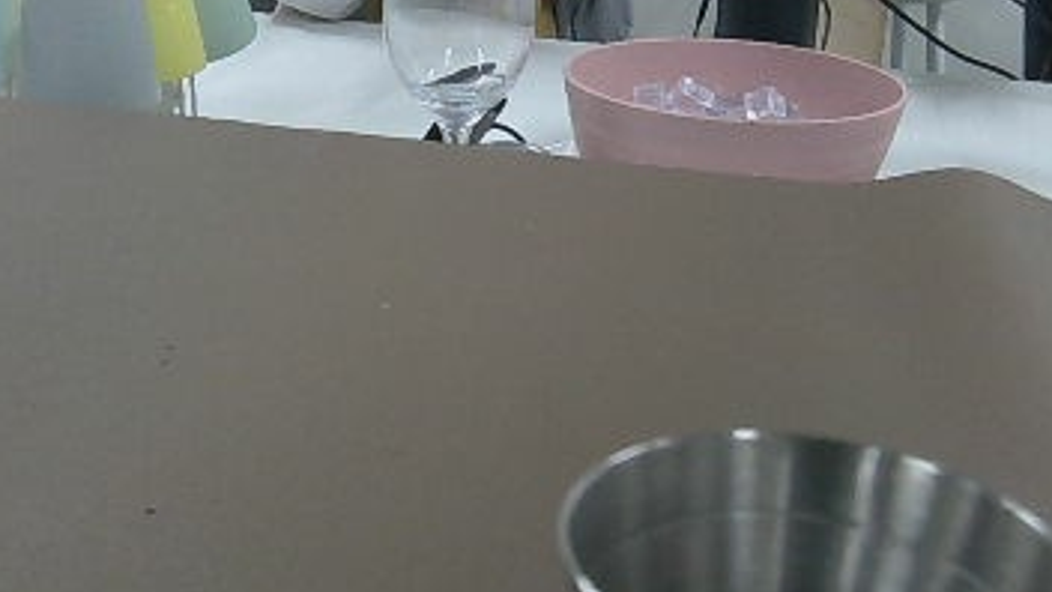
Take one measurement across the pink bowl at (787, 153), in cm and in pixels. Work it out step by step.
True span ≈ 17.6 cm
Opposite edges: (570, 93), (898, 121)
Span in pixels = sqrt((898 - 570)^2 + (121 - 93)^2) = 329 px
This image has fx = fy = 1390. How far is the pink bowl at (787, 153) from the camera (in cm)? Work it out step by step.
Distance from the camera = focal length * true span / span in pixels = 1390 * 17.6 / 329 = 74.4 cm
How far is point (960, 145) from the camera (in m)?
1.034
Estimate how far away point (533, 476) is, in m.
0.361
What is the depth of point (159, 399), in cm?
39.0
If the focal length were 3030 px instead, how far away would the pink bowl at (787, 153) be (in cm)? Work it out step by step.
Distance from the camera = focal length * true span / span in pixels = 3030 * 17.6 / 329 = 162.1 cm
